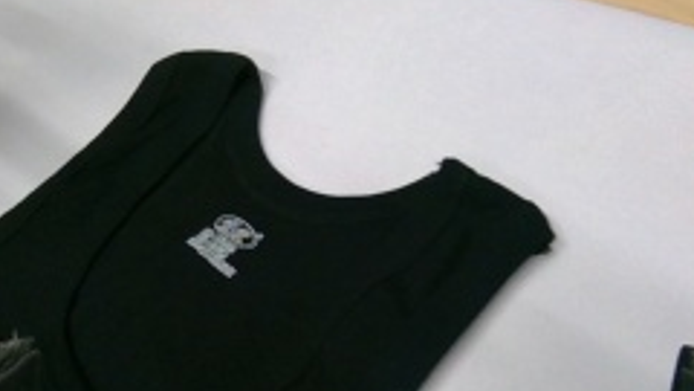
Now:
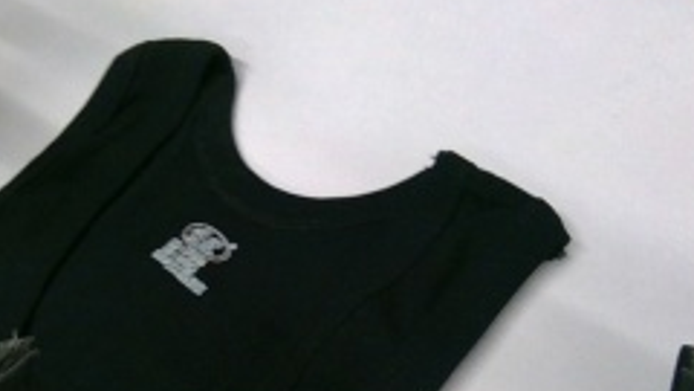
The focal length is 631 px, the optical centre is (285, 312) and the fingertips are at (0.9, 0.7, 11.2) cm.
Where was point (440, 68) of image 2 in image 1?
[446, 85]
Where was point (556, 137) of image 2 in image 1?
[547, 149]
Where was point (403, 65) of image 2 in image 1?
[413, 81]
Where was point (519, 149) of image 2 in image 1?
[514, 158]
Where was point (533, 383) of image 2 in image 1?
[520, 362]
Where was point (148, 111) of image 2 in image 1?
[184, 114]
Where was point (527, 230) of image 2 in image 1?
[518, 228]
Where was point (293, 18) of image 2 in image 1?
[314, 35]
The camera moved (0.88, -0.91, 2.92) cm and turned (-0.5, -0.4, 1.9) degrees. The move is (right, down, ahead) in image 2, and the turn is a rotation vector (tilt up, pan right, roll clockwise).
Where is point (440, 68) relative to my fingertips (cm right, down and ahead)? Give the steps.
In image 1: (446, 85)
Lens distortion: small
Without the rotation = (446, 85) rotated by (0.5, 0.4, -1.9) degrees = (443, 73)
Parallax in y = 73 - 68 = 5 px, too small to triangulate
Depth by eye ~ 24.4 cm
Right of the camera = (x - centre x) * depth / focal length = (440 - 285) * 24.4 / 631 = 6.0 cm
Down from the camera = (y - centre y) * depth / focal length = (68 - 312) * 24.4 / 631 = -9.4 cm
From the fingertips = (right, down, depth) - fingertips = (6.0, -9.4, 24.4) - (0.9, 0.7, 11.2) = (5.1, -10.1, 13.2) cm
Between the fingers? no
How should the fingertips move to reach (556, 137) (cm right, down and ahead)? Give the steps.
In image 1: (547, 149)
Lens distortion: small
Without the rotation = (547, 149) rotated by (0.5, 0.4, -1.9) degrees = (547, 134)
Parallax in x = 547 - 556 = -9 px, too small to triangulate
Depth by eye ~ 21.4 cm
Right of the camera = (x - centre x) * depth / focal length = (556 - 285) * 21.4 / 631 = 9.2 cm
Down from the camera = (y - centre y) * depth / focal length = (137 - 312) * 21.4 / 631 = -5.9 cm
From the fingertips = (right, down, depth) - fingertips = (9.2, -5.9, 21.4) - (0.9, 0.7, 11.2) = (8.3, -6.6, 10.2) cm
Between the fingers? no
